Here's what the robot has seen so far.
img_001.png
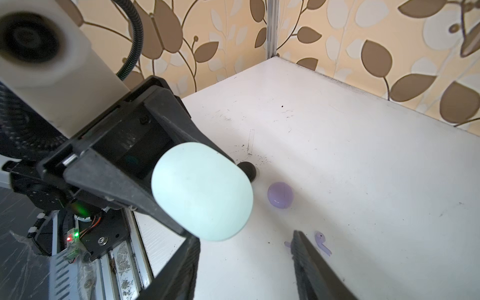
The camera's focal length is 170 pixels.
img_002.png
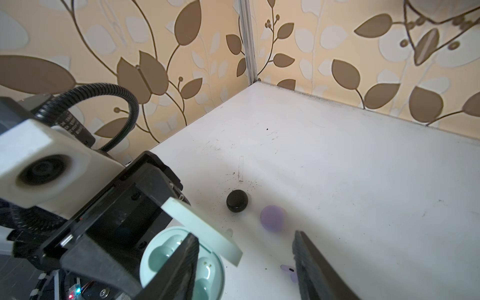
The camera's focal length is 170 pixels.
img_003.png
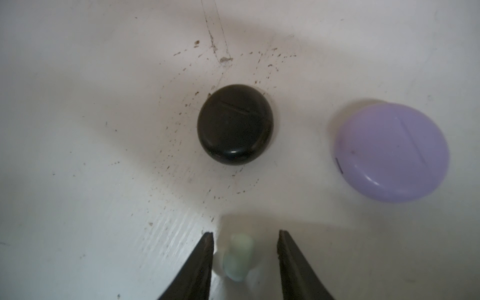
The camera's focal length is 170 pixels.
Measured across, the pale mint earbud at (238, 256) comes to 1.8 cm.
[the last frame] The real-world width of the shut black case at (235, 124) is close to 4.7 cm.
